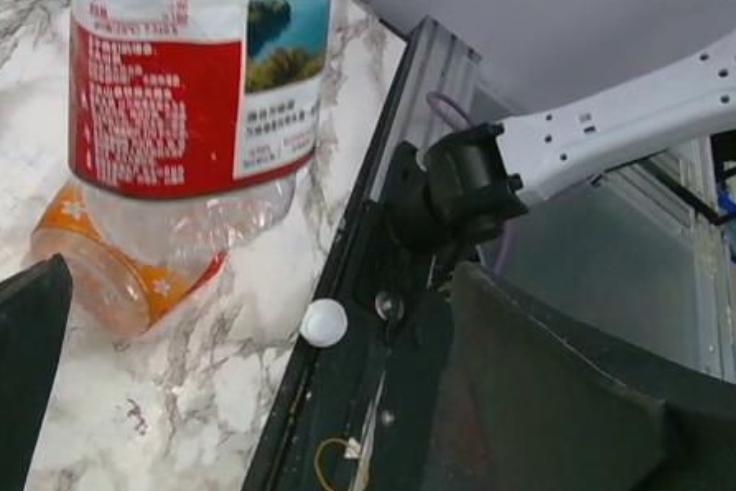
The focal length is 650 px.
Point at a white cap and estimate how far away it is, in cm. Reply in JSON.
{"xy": [325, 322], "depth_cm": 54.0}
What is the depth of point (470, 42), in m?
0.811
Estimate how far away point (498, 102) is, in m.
0.816
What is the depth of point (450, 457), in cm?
55.5
